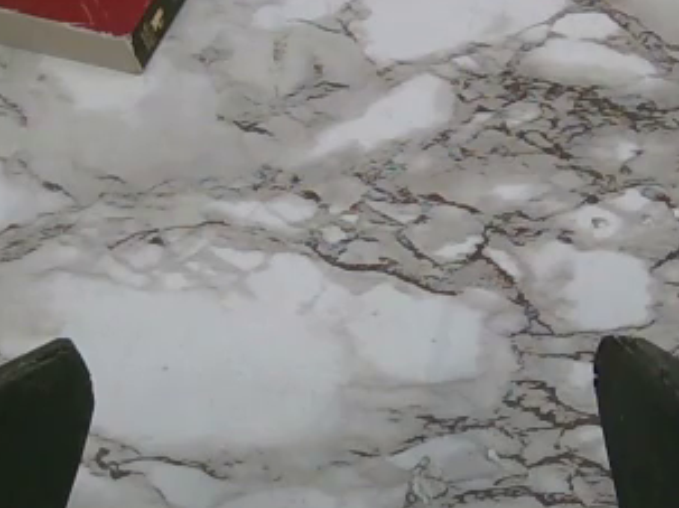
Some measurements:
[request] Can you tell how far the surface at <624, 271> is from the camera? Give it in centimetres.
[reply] 20.3 cm.
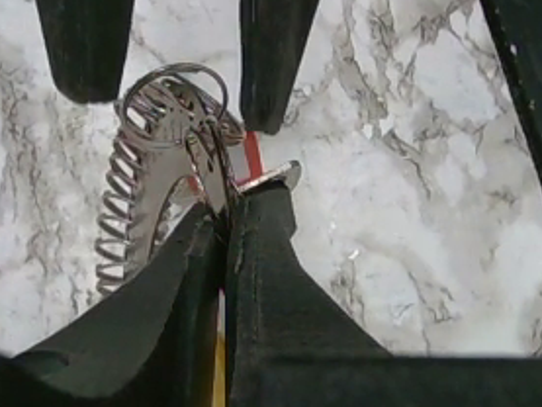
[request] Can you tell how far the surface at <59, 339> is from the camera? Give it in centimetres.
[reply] 8.6 cm.
